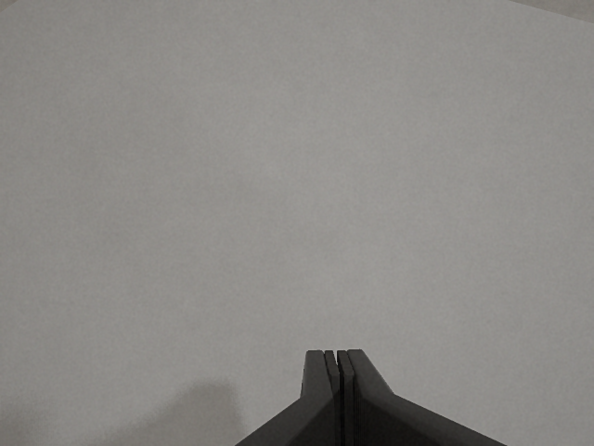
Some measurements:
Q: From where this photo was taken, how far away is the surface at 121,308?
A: That's 20.4 cm.
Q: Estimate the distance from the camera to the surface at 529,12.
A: 25.2 cm, roughly.
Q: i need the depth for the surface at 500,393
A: Looks like 15.7 cm.
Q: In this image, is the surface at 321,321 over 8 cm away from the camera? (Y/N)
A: Y
